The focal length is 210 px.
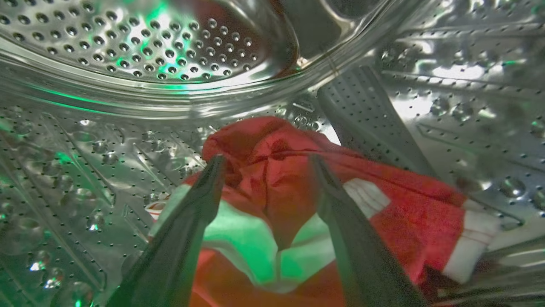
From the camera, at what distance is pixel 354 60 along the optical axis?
0.261 metres

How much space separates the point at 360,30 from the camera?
0.256m

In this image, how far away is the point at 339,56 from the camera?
0.882 ft

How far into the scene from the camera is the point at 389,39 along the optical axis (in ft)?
0.778

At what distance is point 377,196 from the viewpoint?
0.117 m

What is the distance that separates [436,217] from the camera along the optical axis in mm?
120

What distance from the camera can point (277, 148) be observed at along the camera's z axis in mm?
145

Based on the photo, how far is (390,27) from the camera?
23.2 centimetres

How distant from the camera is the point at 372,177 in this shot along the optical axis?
132 mm

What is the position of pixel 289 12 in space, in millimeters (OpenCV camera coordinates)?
(21, -155, 236)
